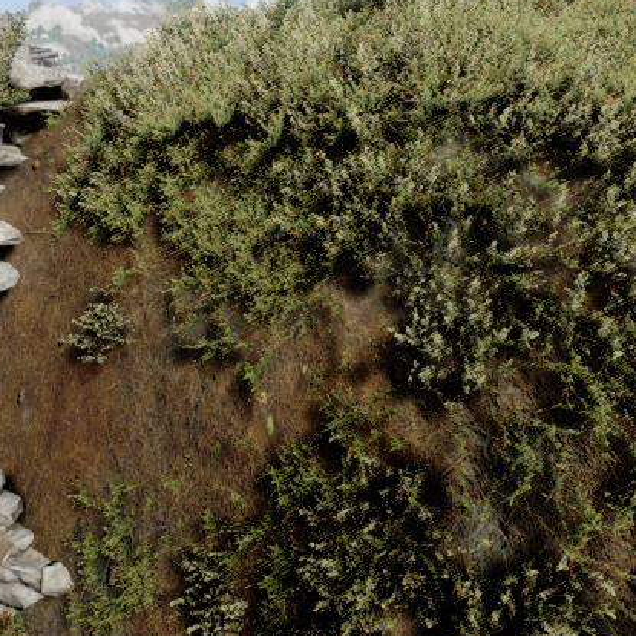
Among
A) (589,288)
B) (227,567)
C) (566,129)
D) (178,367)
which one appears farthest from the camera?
(178,367)

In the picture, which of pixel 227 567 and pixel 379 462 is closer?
pixel 379 462

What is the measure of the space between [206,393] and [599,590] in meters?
1.67

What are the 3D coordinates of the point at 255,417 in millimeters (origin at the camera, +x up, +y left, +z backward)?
(-432, 280, -2256)

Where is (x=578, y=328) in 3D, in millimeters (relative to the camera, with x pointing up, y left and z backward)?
(-33, -996, -1891)

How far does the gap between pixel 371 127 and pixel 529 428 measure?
4.90 ft

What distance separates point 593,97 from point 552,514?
166cm

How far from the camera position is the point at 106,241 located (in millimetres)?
2763

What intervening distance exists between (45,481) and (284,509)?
64.8 inches

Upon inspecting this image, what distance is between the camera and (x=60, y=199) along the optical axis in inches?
115

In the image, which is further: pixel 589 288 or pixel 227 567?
pixel 227 567

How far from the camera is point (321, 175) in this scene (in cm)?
223

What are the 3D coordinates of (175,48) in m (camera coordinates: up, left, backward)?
(1.66, 0.88, -2.85)

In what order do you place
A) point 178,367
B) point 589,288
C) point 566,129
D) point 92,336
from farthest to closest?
point 92,336, point 178,367, point 566,129, point 589,288

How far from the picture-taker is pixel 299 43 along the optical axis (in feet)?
8.16

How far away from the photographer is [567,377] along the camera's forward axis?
1752 millimetres

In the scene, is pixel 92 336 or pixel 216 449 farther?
pixel 92 336

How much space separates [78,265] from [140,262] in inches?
19.7

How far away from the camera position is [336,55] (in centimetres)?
246

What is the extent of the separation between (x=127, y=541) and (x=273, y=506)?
33.0 inches

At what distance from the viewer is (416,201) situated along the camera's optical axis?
2065mm

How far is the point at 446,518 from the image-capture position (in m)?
1.83

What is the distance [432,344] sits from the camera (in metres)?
1.91
